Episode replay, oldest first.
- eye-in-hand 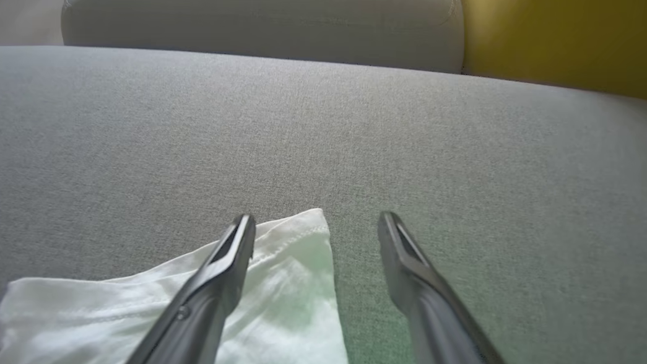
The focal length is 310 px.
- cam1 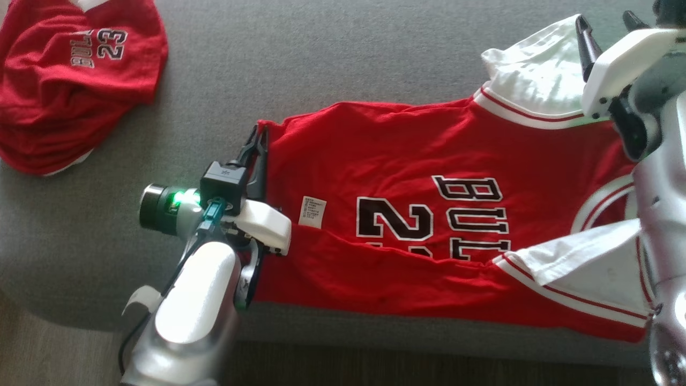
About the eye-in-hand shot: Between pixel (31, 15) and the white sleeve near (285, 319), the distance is one thousand five hundred eleven millimetres.
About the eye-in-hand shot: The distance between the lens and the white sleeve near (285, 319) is one hundred fifty-one millimetres.
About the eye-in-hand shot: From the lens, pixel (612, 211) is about two hundred four millimetres away.
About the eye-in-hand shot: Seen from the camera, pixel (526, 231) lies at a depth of one hundred eighty-nine millimetres.
